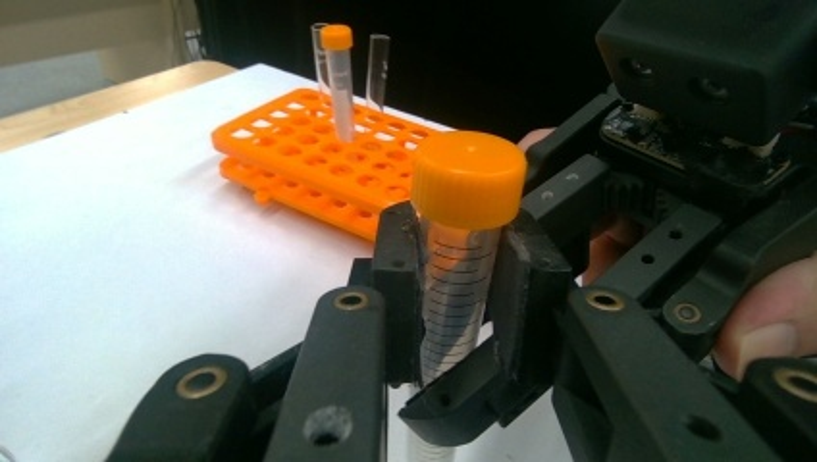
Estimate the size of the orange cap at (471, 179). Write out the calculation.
Physical size ≈ 2.2 cm
Edges: (412, 174), (524, 185)
Size in pixels = √((524 - 412)² + (185 - 174)²) = 113 px
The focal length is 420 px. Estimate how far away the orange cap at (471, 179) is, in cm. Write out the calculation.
Depth = focal length × physical size / size in pixels = 420 × 2.2 / 113 = 8.2 cm
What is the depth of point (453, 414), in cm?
9.6
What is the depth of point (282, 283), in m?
0.276
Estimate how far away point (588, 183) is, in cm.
13.0
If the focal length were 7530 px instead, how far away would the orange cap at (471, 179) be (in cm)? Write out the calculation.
Depth = focal length × physical size / size in pixels = 7530 × 2.2 / 113 = 146.6 cm
